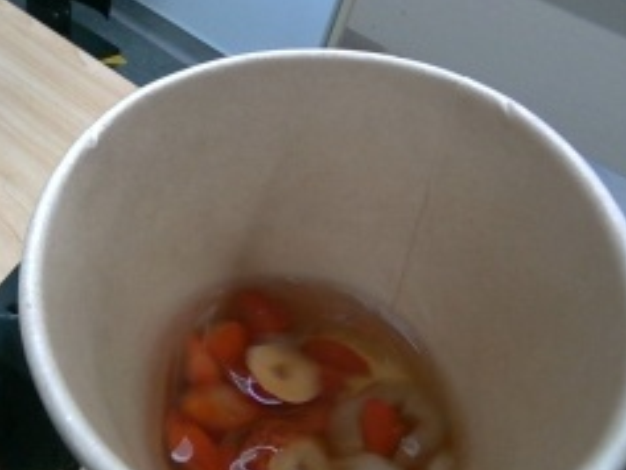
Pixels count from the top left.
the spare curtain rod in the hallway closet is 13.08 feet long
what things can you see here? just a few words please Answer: paper cup, liquid, orange-red and pale pieces, wooden surface
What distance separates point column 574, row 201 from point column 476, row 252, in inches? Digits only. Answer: 1
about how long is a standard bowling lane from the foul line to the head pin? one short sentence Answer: it's about 60 feet long.
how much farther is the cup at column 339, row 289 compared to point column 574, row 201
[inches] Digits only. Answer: 2
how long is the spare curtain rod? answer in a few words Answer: 13.08 feet
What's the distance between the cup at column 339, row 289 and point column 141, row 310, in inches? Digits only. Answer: 2
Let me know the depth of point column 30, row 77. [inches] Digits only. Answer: 19
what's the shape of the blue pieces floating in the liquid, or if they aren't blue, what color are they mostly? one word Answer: orange-red
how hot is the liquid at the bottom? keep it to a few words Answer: can't tell from a photo
